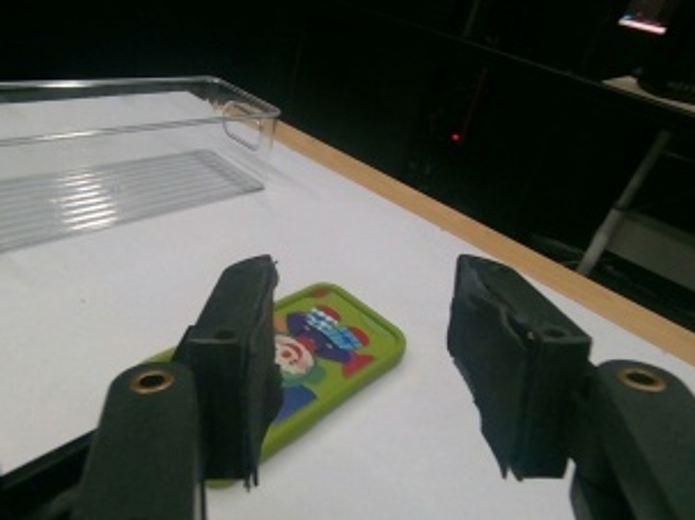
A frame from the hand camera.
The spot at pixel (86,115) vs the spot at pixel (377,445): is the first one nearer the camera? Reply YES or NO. NO
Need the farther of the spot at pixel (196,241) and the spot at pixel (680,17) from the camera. the spot at pixel (680,17)
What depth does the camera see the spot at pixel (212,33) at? 1217 millimetres
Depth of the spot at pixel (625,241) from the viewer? 1598 millimetres
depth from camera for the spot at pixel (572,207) 1678 millimetres
